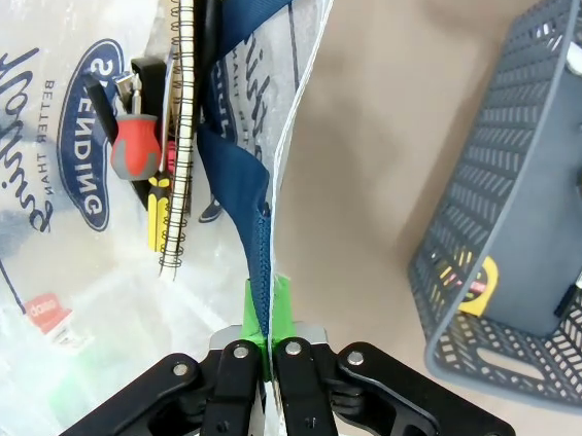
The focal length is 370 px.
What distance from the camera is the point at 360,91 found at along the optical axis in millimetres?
296

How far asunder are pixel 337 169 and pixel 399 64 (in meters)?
0.105

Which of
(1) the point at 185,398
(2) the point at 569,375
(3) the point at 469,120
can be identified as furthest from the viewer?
(3) the point at 469,120

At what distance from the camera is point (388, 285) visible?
32.7 centimetres

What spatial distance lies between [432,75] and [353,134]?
86 mm

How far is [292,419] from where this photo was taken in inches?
3.03

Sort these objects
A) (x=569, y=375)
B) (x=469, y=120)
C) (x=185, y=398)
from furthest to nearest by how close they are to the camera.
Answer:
(x=469, y=120)
(x=569, y=375)
(x=185, y=398)

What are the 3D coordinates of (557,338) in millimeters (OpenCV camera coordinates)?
(227, 102, 247)

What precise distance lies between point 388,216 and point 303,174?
0.270 feet

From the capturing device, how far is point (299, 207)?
0.323 metres

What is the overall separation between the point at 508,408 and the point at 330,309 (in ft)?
0.838

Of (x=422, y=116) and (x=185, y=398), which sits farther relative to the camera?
(x=422, y=116)

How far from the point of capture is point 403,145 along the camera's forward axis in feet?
0.989

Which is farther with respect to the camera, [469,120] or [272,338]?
[469,120]

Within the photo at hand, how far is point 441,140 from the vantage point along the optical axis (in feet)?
0.969

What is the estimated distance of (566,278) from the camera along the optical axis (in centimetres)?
26.2

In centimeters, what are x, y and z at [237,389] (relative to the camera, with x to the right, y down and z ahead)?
(-1.4, 4.4, 8.8)

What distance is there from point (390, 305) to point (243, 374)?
263 millimetres

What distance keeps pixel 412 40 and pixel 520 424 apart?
443 millimetres

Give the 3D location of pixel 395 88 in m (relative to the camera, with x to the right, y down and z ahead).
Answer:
(0.088, -0.108, 0.292)

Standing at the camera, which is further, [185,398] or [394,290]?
[394,290]

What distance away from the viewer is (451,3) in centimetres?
26.6

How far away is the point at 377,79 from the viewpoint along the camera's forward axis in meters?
0.292
